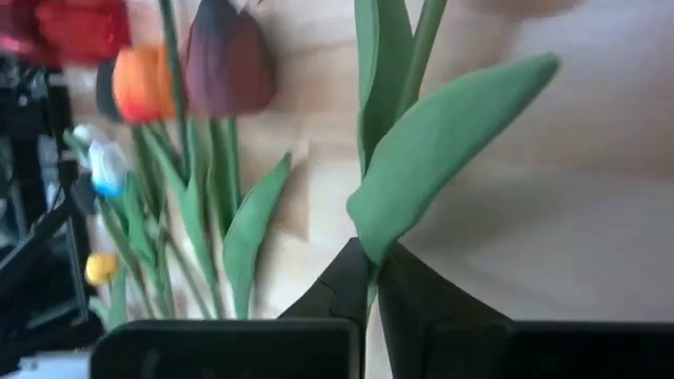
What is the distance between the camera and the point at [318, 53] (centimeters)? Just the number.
12.9
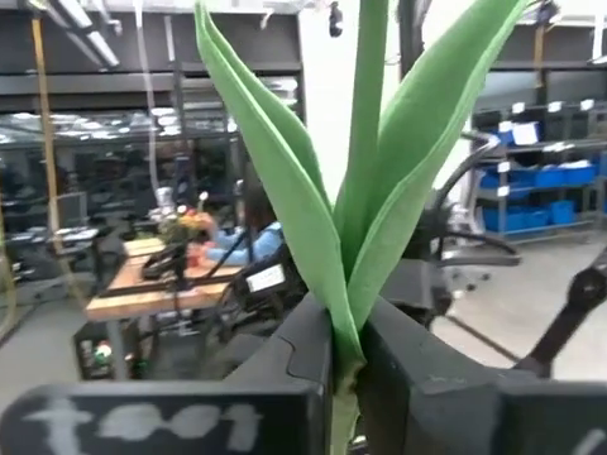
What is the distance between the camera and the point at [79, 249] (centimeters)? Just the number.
378.6
